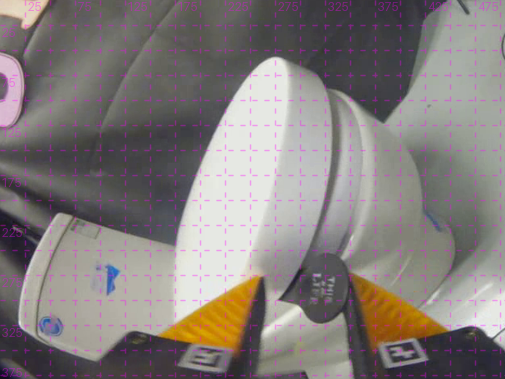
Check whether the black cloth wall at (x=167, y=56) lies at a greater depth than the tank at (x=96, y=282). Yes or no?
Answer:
Yes
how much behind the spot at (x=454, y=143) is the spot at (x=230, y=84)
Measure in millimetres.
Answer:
134
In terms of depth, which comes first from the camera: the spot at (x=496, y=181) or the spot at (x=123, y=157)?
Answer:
spot at (x=496, y=181)
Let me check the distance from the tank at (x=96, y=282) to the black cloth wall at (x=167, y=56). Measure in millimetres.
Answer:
572
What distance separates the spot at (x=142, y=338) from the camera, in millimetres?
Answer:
75
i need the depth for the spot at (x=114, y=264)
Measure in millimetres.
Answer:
444
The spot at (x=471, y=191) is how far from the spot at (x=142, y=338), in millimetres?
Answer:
592
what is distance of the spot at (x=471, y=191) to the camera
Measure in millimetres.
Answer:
409
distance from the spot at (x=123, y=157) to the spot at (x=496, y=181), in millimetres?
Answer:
933
